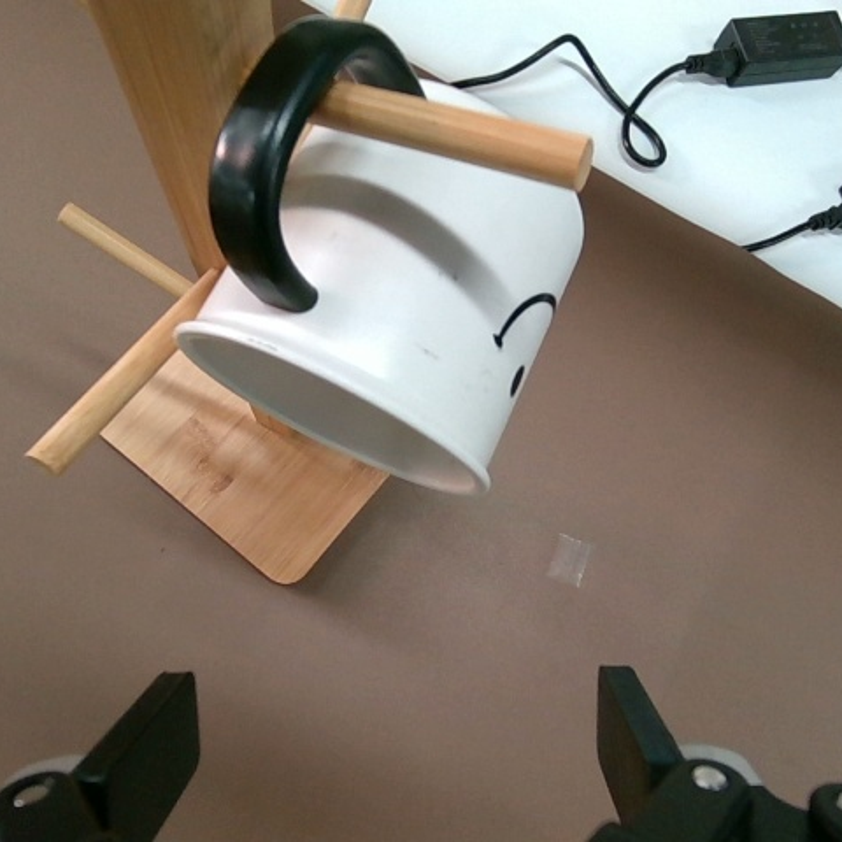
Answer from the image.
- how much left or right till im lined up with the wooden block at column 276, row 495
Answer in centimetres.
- left by 9.2 centimetres
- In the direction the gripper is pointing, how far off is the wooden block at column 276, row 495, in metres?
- 0.250 metres
